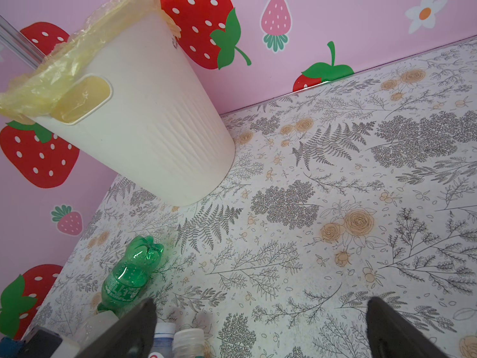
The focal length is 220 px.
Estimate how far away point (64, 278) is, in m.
0.544
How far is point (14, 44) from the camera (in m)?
0.571
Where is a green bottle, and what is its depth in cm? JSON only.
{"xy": [125, 283], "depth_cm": 37.4}
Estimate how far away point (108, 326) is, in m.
0.353
